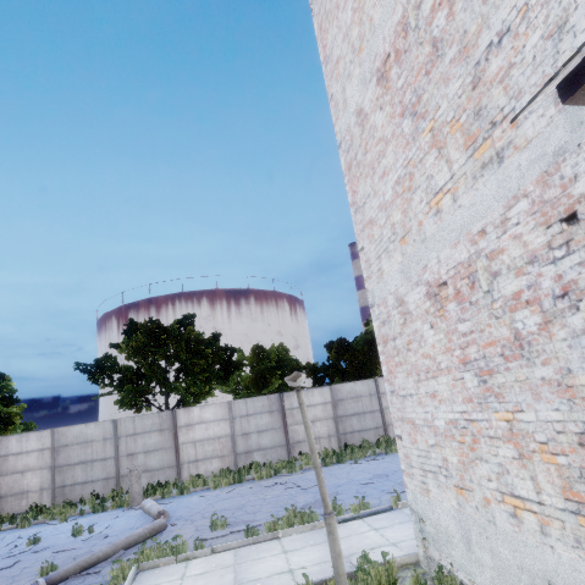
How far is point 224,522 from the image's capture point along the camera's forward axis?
10331 millimetres

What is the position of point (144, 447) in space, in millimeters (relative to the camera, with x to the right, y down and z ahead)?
(-7543, 8071, 20357)

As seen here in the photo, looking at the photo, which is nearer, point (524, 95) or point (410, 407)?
point (524, 95)

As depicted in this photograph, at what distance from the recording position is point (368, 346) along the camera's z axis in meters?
26.9

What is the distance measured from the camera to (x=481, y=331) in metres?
4.13

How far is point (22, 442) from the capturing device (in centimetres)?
1983

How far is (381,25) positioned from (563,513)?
6.56 m

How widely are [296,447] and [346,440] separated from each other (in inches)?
115

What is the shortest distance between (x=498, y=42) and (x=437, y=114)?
1.08m

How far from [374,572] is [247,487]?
11.2 m

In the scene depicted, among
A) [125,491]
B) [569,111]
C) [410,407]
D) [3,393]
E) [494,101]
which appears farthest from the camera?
[3,393]

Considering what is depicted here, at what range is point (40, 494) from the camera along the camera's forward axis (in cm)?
1925

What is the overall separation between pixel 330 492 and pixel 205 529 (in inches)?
157

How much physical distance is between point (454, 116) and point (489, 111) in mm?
584

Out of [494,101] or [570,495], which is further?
[494,101]

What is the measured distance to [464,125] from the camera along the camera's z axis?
4166mm

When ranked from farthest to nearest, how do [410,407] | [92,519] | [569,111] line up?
[92,519] > [410,407] > [569,111]

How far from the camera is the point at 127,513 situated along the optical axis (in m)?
14.7

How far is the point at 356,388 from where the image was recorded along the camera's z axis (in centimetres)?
2284

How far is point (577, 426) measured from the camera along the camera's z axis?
3015 mm

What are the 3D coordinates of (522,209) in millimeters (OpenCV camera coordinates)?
(2090, -744, 3448)

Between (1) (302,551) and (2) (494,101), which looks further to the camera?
(1) (302,551)

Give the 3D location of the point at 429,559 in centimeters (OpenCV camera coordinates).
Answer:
(215, 419, 579)
